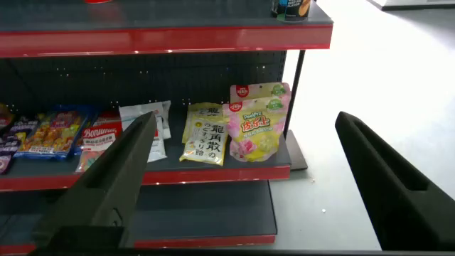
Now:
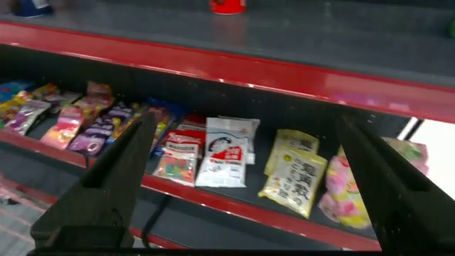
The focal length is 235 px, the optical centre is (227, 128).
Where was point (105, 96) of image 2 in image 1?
[1, 116]
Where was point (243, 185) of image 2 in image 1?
[164, 156]
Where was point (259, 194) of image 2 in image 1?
[179, 159]
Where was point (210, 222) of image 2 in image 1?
[152, 210]
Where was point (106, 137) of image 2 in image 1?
[13, 153]
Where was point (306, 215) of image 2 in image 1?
[221, 164]
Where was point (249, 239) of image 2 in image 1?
[192, 211]
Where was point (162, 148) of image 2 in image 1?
[80, 147]
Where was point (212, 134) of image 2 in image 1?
[126, 122]
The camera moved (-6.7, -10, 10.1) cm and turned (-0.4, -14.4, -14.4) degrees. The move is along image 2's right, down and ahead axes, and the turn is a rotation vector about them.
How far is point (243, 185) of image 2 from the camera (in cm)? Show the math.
Match in image 1: (164, 156)
Lens distortion: small
With the camera's turn undone = (164, 156) rotated by (0.4, 14.4, 14.4) degrees = (219, 145)
Disparity in y = 145 - 185 = -40 px
Pixels from centre = 145 - 128 = 17 px
Depth = (focal length * move down - pixels from centre * move ahead) / disparity = (235 * (-10) - 17 * 10.1) / (-40) = (-2350 - 171.7) / (-40) = -2521.7 / (-40) = 63.0 cm
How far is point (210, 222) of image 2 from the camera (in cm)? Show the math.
Match in image 1: (152, 210)
Lens distortion: small
With the camera's turn undone = (152, 210) rotated by (0.4, 14.4, 14.4) degrees = (196, 191)
Disparity in y = 191 - 222 = -31 px
Pixels from centre = 191 - 128 = 63 px
Depth = (focal length * move down - pixels from centre * move ahead) / disparity = (235 * (-10) - 63 * 10.1) / (-31) = (-2350 - 636.3) / (-31) = -2986.3 / (-31) = 96.3 cm
